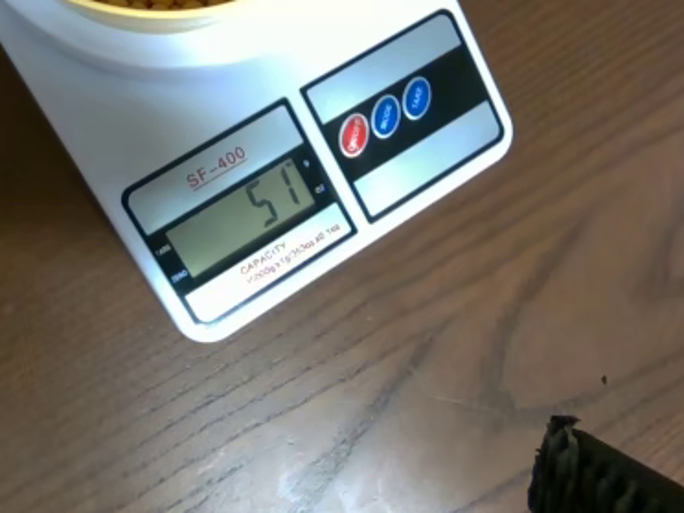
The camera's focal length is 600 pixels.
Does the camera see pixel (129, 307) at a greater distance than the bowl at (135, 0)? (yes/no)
yes
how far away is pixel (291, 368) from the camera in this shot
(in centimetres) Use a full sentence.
Along the camera's viewing axis, pixel (291, 368) is 23.2 centimetres out.
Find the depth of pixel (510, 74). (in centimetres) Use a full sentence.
Pixel (510, 74) is at a depth of 26.4 centimetres.
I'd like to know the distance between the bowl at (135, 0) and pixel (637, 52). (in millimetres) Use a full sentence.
The estimated distance from pixel (637, 52) to the bowl at (135, 0) is 226 millimetres.
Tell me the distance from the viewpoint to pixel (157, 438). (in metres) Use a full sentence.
Pixel (157, 438) appears at a camera distance of 0.215 metres.
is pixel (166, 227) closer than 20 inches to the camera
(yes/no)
yes
